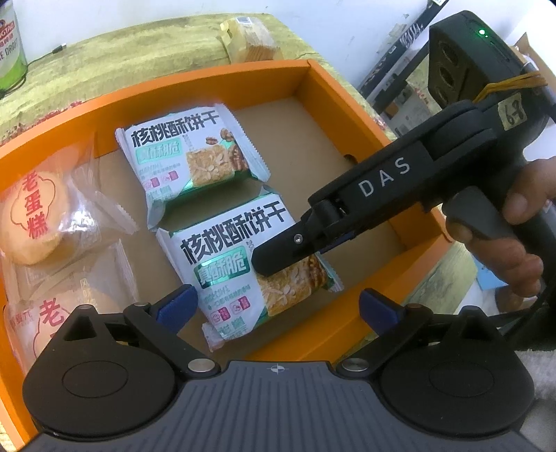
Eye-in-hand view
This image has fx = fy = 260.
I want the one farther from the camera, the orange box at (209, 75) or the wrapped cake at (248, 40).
wrapped cake
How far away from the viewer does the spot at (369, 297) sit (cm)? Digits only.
12
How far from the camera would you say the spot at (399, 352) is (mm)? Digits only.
68
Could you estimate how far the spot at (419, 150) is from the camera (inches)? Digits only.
3
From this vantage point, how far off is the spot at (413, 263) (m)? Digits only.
0.20
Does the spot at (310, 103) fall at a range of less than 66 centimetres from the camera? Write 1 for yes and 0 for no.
1
